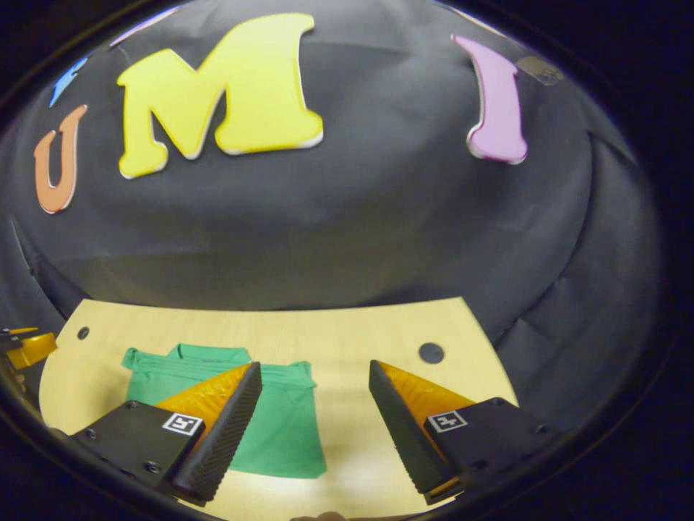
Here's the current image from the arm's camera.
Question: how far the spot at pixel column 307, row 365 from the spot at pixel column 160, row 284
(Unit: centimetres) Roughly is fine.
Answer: 36 cm

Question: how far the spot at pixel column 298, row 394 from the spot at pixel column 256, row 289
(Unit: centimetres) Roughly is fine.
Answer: 23 cm

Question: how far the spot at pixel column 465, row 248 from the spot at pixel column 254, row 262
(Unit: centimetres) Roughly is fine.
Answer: 40 cm

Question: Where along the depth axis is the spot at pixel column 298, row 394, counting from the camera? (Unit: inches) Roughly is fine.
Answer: 12 in

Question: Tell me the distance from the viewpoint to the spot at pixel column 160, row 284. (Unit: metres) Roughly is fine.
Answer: 0.37 m

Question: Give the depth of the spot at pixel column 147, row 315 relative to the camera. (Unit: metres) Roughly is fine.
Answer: 0.39 m

